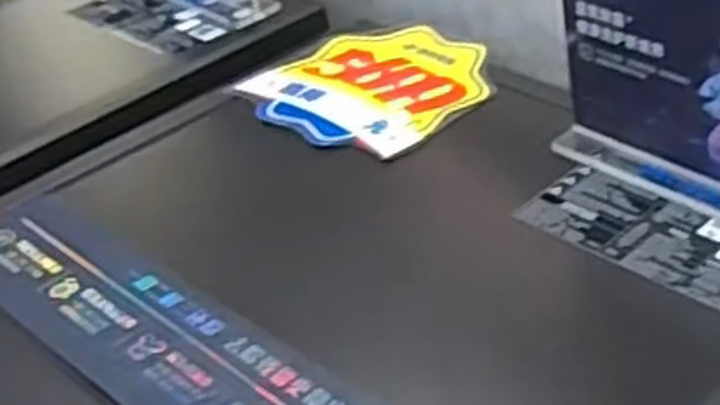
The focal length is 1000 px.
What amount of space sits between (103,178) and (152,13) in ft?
1.080

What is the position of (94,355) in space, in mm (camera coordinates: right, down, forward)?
(-164, 97, 655)

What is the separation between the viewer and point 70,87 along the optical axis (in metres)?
1.206

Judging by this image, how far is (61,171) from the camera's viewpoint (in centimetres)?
88.3

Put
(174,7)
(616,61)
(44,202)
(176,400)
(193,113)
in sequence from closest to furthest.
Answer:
(176,400)
(616,61)
(44,202)
(193,113)
(174,7)

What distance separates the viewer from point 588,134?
0.775m

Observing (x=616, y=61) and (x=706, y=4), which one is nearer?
(x=706, y=4)

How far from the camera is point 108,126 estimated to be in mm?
959

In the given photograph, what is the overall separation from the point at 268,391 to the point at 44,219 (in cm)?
29.4

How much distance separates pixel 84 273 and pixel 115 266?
0.071 ft

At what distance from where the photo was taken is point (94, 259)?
75.8 centimetres

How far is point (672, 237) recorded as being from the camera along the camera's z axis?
26.08 inches

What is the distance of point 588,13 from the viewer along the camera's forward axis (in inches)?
27.87

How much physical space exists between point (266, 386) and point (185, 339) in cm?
7.7

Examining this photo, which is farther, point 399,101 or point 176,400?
point 399,101

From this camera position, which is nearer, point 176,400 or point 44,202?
point 176,400

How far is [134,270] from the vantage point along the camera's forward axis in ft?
2.413

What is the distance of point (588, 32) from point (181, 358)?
1.178ft

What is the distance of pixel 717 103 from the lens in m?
0.650

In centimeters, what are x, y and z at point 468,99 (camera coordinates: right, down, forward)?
(9.3, -8.6, 85.1)

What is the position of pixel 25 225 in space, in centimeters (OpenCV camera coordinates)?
(-25.1, 1.9, 81.3)

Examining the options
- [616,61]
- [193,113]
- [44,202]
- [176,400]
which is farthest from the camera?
[193,113]

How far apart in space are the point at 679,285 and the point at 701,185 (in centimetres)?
10.8
